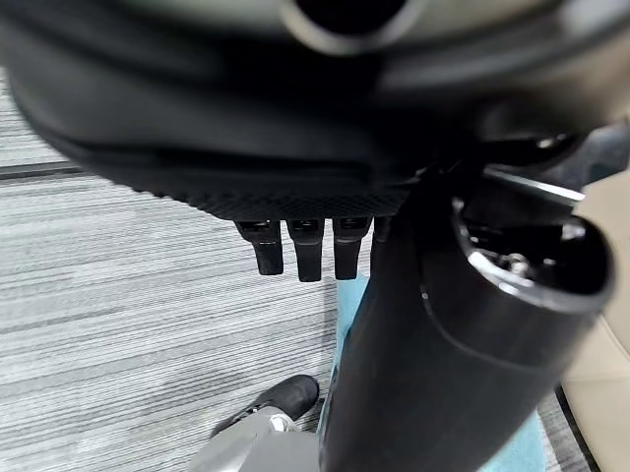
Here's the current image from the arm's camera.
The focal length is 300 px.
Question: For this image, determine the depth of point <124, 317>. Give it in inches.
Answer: 21.8 in.

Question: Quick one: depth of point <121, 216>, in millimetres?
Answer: 609 mm.

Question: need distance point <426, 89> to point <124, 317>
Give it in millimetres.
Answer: 659 mm.

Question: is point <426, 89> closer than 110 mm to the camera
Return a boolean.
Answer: True

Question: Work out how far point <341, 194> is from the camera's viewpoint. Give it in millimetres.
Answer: 67 mm.

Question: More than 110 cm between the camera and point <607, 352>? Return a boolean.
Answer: False

